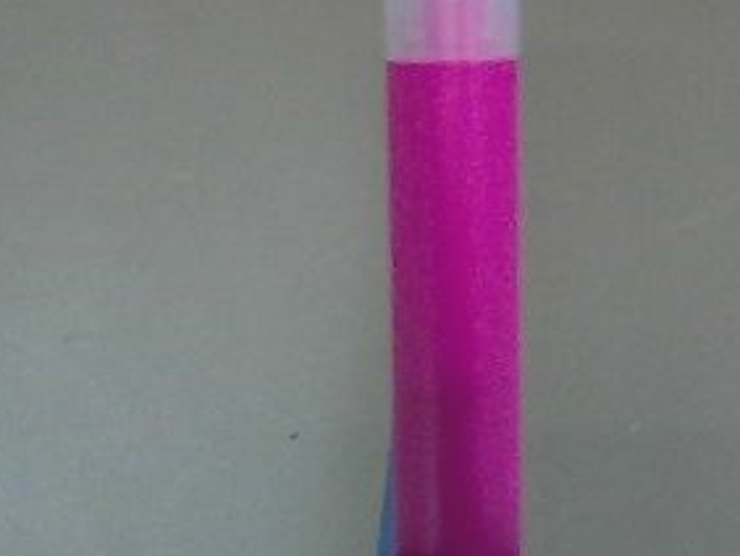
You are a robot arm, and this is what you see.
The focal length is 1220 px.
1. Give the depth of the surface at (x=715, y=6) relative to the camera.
approx. 243 millimetres
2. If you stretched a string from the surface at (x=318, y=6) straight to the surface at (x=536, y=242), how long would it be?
approx. 70 millimetres
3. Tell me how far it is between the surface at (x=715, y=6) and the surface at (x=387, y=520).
approx. 140 millimetres
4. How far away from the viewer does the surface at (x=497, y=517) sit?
approx. 146 millimetres
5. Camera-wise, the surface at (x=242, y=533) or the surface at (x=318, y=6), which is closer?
the surface at (x=318, y=6)
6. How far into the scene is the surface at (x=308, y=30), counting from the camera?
approx. 240 millimetres
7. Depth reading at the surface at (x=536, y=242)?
approx. 264 millimetres
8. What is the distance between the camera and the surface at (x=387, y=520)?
approx. 295 millimetres
